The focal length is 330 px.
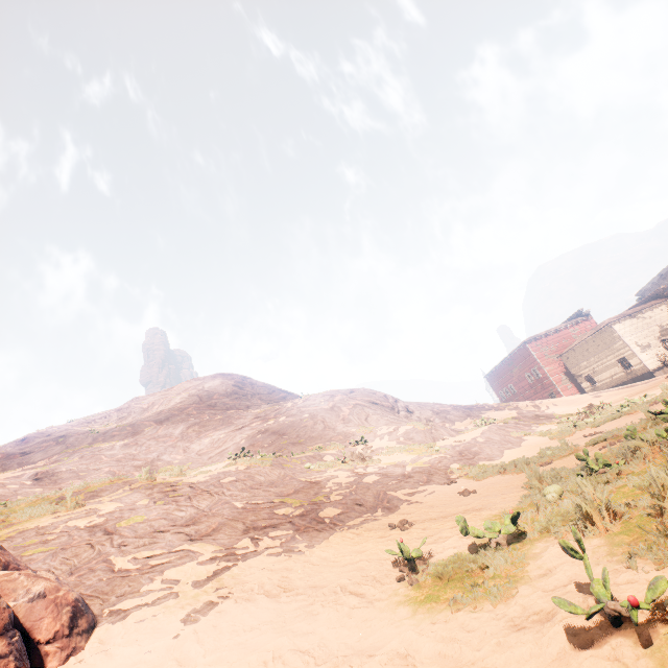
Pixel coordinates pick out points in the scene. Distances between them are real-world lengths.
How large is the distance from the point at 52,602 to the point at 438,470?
10.6 meters

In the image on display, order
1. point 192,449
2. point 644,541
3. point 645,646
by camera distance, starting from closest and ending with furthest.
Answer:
point 645,646
point 644,541
point 192,449

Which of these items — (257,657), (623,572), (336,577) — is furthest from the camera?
(336,577)

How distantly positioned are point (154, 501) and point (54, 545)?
2237mm

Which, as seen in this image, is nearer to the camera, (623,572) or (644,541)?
(623,572)

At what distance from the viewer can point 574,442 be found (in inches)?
441

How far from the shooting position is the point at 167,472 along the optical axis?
1758cm

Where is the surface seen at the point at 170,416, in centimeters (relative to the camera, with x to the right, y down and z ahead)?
(-1421, 722, 2905)

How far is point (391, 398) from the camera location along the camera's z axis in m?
33.7

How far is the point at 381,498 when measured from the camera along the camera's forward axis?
9.39 metres

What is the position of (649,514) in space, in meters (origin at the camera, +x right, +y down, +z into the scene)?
(3.07, 1.75, 3.25)

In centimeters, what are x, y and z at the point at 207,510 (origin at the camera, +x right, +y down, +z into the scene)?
(-311, 435, 820)

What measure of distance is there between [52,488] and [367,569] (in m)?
18.6

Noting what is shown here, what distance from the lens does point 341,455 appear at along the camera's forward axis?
15727 millimetres

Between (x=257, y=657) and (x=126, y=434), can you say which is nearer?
(x=257, y=657)

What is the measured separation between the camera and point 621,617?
6.94 ft

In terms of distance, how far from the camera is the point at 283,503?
8969 mm

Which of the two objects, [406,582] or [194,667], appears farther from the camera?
[406,582]

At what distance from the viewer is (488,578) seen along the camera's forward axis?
3.41m

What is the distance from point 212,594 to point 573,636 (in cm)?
483

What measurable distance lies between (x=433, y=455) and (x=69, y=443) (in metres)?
27.0

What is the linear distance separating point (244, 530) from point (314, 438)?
12.7 metres

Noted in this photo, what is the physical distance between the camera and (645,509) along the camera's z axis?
11.5 ft
